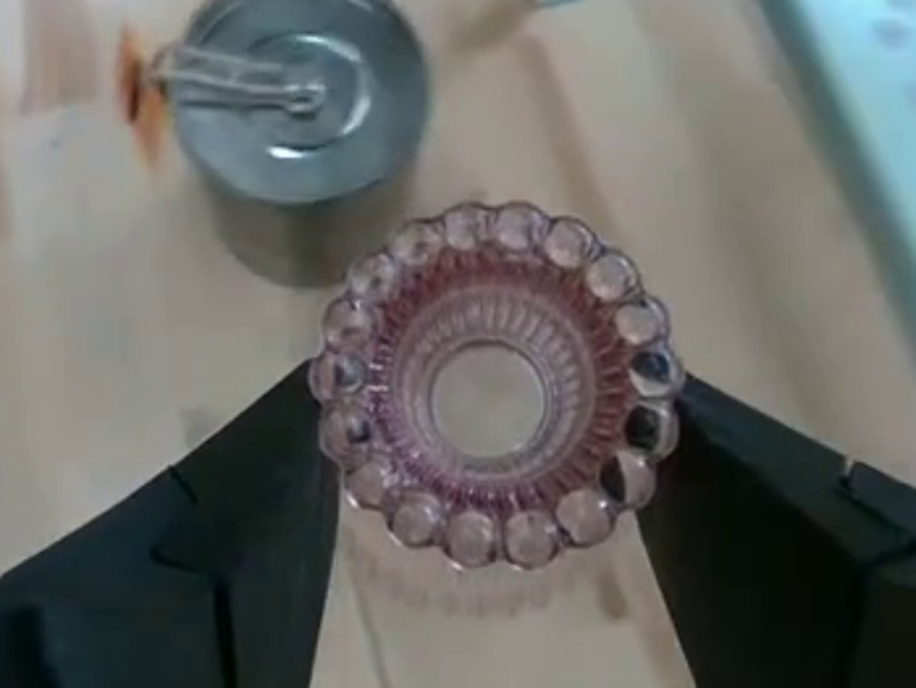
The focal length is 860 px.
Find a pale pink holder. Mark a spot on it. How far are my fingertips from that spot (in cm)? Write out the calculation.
Where the fingertips would meet: at (503, 408), depth: about 10.9 cm
Pale pink holder: at (502, 277), depth: about 10.9 cm
Ahead = object depth - fingertip depth = 10.9 - 10.9 = 0.0 cm
Right of the fingertips: about 0.0 cm
Down from the fingertips: about -1.7 cm
Total distance = sqrt(ahead^2 + right^2 + down^2) = sqrt(0.0^2 + 0.0^2 + (-1.7)^2) = 1.7 cm
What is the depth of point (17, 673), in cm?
3.5
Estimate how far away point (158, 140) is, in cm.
33.2
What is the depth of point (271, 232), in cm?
27.7
